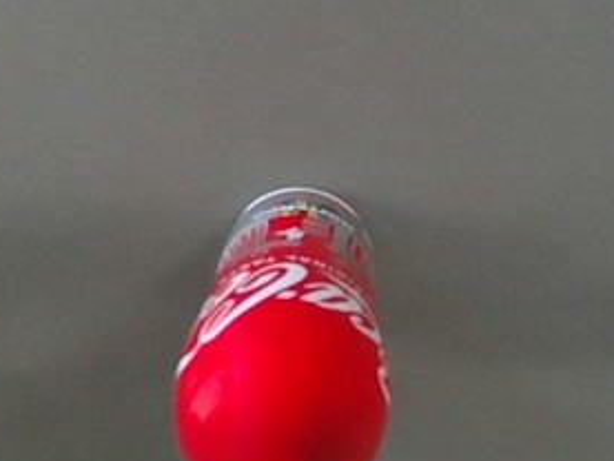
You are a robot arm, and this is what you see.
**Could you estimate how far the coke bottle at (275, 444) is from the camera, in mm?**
Approx. 155 millimetres

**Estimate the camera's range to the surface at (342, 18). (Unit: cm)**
Approx. 28 centimetres

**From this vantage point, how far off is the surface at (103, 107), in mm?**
Approx. 288 millimetres

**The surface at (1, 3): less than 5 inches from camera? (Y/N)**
N

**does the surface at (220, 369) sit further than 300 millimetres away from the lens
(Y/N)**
N

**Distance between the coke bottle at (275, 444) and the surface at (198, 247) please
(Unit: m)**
Approx. 0.15 metres

